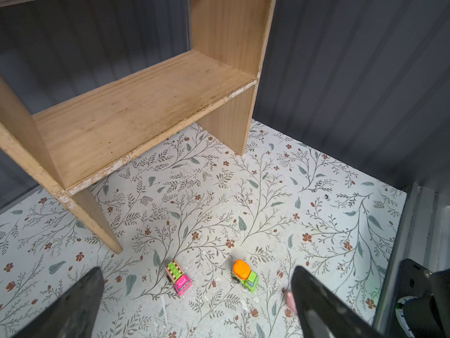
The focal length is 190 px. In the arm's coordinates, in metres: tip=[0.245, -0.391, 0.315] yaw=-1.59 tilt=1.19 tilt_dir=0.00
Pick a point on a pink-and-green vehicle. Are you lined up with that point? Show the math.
Pink-and-green vehicle: pixel (182, 282)
Going straight down, the gripper lands at: (205, 327)
Error right in the image ≈ -0.037 m
Error up in the image ≈ 0.058 m
Image right, in the arm's axes = (cos(yaw), sin(yaw)) = (cos(-1.59), sin(-1.59)) = (-0.019, -1.000)
Image up, in the arm's axes = (-sin(yaw), cos(yaw)) = (1.000, -0.019)
Move = error right × image right + error up × image up = -0.037 × (-0.019, -1.000) + 0.058 × (1.000, -0.019) = (0.059, 0.036) m
New position = tip + move = (0.245, -0.391) + (0.059, 0.036) = (0.304, -0.355) m
Distance to move = √(0.059² + 0.036²) = 0.069 m
Lined up (within 0.02 m)? 0.069 ≥ 0.02, so no
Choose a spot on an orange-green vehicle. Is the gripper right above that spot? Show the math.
Orange-green vehicle: pixel (242, 275)
Going straight down, the gripper lands at: (205, 327)
Error right in the image ≈ 0.069 m
Error up in the image ≈ 0.065 m
Image right, in the arm's axes = (cos(yaw), sin(yaw)) = (cos(-1.59), sin(-1.59)) = (-0.019, -1.000)
Image up, in the arm's axes = (-sin(yaw), cos(yaw)) = (1.000, -0.019)
Move = error right × image right + error up × image up = 0.069 × (-0.019, -1.000) + 0.065 × (1.000, -0.019) = (0.064, -0.070) m
New position = tip + move = (0.245, -0.391) + (0.064, -0.070) = (0.309, -0.461) m
Distance to move = √(0.064² + (-0.070)²) = 0.095 m
Lined up (within 0.02 m)? 0.095 ≥ 0.02, so no
